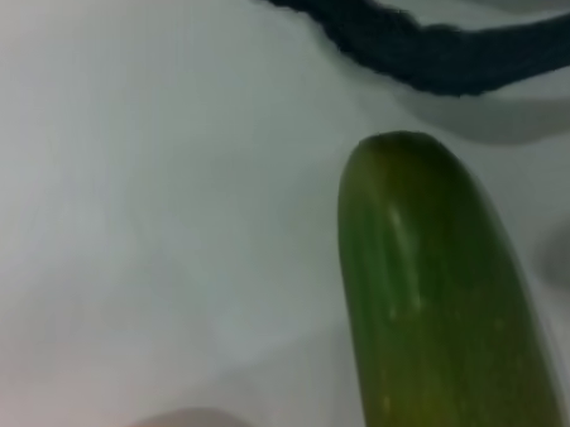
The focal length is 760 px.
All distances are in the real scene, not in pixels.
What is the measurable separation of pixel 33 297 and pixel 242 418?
8.2 centimetres

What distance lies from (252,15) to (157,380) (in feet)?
0.416

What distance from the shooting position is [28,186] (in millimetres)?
268

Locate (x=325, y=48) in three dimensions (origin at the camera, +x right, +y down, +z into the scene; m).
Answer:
(0.014, -0.056, 0.258)

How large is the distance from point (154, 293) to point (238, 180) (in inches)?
1.83

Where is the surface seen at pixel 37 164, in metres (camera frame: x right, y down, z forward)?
(-0.086, -0.017, 0.269)

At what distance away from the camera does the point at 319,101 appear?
0.255m

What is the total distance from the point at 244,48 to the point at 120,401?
0.407ft

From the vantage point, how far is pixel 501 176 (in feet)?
0.786

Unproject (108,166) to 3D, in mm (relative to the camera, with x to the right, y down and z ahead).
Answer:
(-60, -16, 264)

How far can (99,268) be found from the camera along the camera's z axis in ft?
0.845

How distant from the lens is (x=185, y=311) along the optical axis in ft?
0.819

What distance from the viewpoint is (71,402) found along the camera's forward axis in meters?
0.251

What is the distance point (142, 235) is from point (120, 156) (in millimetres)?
29

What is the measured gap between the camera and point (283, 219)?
0.819 ft

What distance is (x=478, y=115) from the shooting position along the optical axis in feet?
0.803

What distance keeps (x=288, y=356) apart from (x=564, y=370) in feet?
0.272

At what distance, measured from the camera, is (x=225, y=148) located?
257 mm
